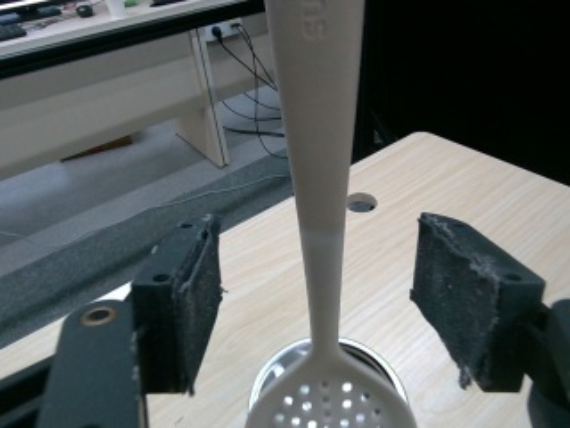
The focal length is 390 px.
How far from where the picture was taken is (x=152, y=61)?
1.38 metres

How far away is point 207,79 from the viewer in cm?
152.8

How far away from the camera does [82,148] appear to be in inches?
54.06

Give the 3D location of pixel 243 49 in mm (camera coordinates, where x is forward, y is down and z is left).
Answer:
(1547, -660, 168)

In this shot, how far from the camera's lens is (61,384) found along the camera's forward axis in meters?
0.05

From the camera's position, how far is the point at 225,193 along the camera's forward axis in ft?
5.32

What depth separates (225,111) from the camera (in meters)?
2.10

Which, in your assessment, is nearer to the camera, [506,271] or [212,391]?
[506,271]

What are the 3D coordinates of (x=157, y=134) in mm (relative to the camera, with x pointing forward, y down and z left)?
(2053, -421, 675)

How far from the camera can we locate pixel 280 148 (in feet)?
6.14

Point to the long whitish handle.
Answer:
(317,134)

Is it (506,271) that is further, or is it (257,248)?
(257,248)

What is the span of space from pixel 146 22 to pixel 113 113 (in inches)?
19.88

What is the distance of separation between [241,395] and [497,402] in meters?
0.24

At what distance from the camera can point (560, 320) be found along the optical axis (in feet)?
0.21

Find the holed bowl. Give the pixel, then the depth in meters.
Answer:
[326,407], 0.218 meters

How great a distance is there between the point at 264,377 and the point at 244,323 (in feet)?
0.23

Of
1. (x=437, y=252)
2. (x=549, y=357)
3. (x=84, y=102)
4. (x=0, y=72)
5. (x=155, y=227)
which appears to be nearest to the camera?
(x=549, y=357)

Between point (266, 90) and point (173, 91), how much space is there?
2.494ft
